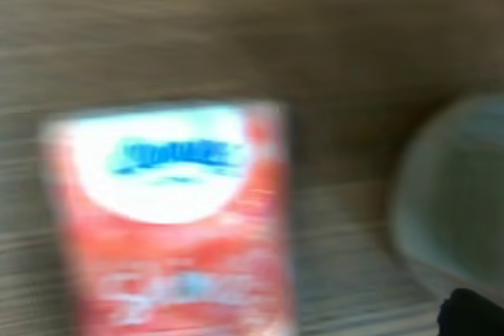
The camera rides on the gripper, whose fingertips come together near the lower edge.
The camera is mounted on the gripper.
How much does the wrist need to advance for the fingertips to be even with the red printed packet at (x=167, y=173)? 2.8 cm
